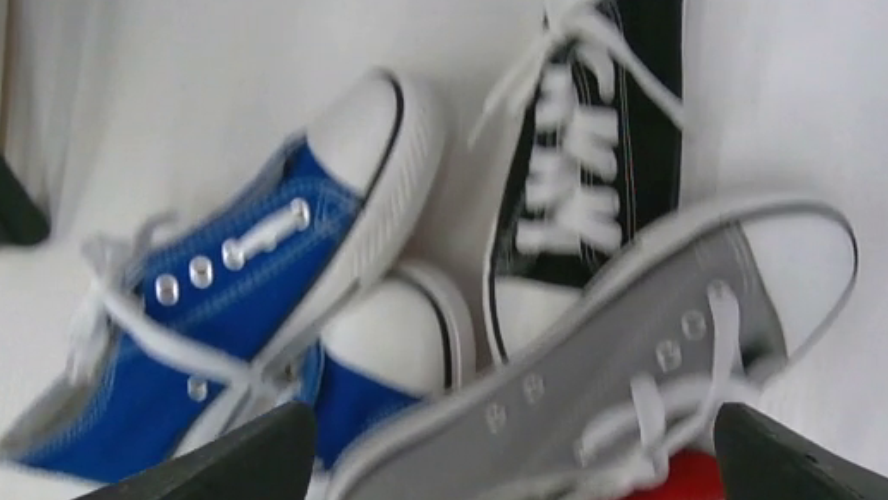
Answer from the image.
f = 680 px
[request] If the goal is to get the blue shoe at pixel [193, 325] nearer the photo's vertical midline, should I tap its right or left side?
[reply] left
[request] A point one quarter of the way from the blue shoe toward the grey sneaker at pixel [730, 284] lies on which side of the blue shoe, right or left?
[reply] right
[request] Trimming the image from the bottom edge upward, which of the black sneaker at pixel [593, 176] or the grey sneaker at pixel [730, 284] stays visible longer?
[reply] the black sneaker
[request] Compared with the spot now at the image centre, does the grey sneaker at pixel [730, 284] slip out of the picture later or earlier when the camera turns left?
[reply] earlier
